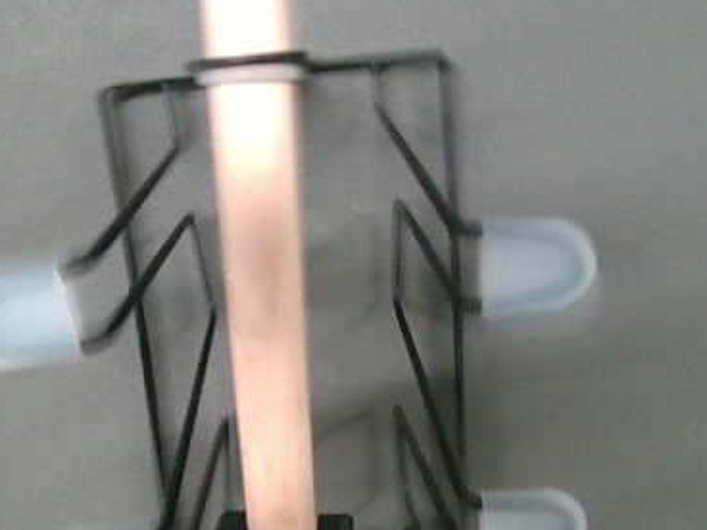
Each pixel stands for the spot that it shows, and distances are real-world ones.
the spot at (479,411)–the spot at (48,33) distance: 230 mm
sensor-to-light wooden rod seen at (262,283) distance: 127 mm
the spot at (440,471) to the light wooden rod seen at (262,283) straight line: 224 mm
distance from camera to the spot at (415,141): 296 mm
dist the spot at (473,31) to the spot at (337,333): 130 mm
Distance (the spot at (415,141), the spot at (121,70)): 116 mm
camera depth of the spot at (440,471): 325 mm
